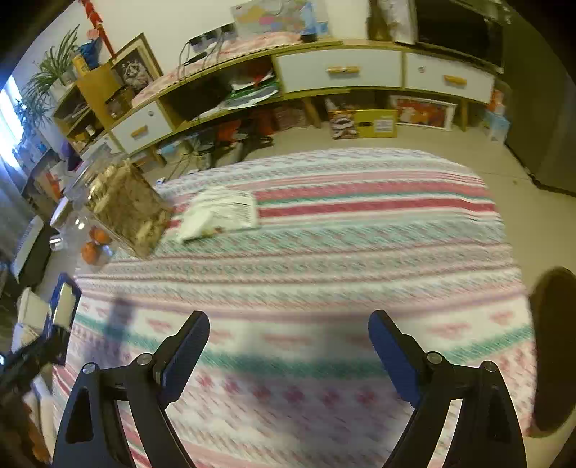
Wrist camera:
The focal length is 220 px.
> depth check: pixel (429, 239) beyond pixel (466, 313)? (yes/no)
yes
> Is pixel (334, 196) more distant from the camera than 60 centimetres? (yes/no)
no
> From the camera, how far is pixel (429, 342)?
14.4 centimetres
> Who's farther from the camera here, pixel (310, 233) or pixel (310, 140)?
pixel (310, 140)
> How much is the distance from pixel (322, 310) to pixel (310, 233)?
7.9 centimetres
